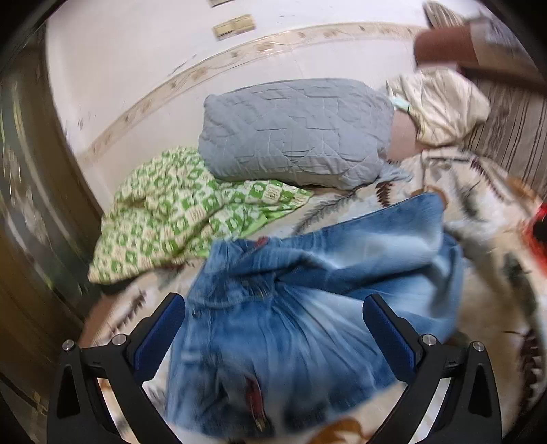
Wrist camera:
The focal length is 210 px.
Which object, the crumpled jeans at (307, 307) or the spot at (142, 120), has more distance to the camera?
spot at (142, 120)
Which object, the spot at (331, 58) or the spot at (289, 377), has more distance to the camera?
spot at (331, 58)
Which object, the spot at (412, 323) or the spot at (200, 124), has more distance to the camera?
spot at (200, 124)
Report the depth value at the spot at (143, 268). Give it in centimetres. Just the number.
47.1
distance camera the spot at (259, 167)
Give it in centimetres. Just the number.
51.7
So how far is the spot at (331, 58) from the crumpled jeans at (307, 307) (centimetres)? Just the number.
94.2
